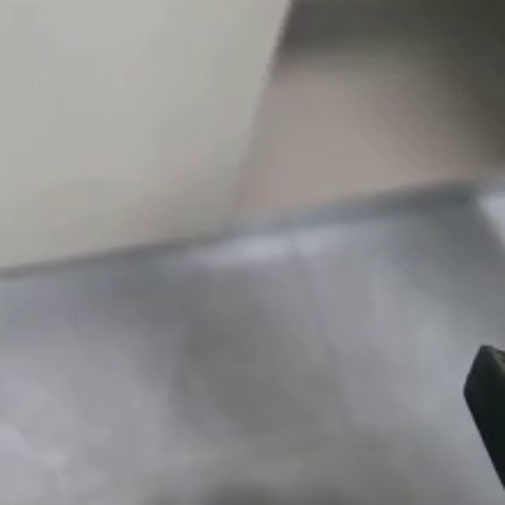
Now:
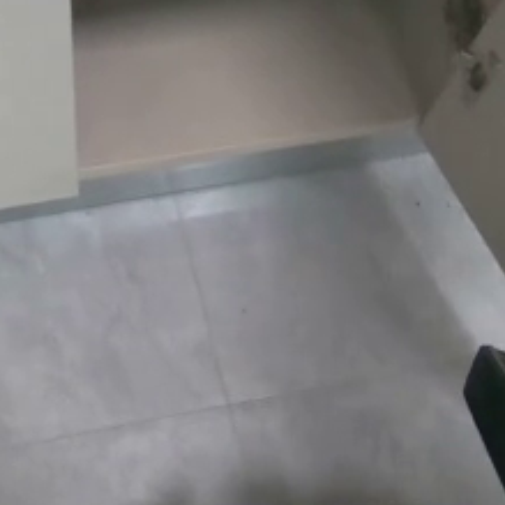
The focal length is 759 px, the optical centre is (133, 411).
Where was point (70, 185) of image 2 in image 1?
[214, 221]
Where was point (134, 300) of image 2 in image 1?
[257, 335]
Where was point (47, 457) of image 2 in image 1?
[180, 491]
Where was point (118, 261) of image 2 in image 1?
[239, 296]
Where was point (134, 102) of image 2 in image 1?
[271, 142]
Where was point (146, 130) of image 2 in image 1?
[285, 169]
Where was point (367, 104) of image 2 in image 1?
[493, 145]
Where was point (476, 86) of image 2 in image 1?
out of view
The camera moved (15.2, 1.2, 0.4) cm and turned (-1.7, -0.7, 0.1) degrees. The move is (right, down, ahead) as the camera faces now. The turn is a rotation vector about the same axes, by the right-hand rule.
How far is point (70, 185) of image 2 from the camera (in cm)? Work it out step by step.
Same point in image 1: (214, 221)
Lens distortion: small
With the camera's turn undone = (214, 221) rotated by (1.7, 0.7, -0.1) degrees = (224, 196)
Shift in x = 224 - 70 = 154 px
Pixels from centre = 224 - 133 = 91 px
Depth = (focal length × move right - pixels from centre × move ahead) / shift = (759 × 15.2 - 91 × 0.4) / 154 = (11536.8 - 36.4) / 154 = 11500.4 / 154 = 74.7 cm
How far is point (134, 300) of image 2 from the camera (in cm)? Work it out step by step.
Same point in image 1: (257, 335)
Lens distortion: small
With the camera's turn undone = (257, 335) rotated by (1.7, 0.7, -0.1) degrees = (267, 312)
Shift in x = 267 - 134 = 133 px
Pixels from centre = 267 - 133 = 134 px
Depth = (focal length × move right - pixels from centre × move ahead) / shift = (759 × 15.2 - 134 × 0.4) / 133 = (11536.8 - 53.6) / 133 = 11483.2 / 133 = 86.3 cm
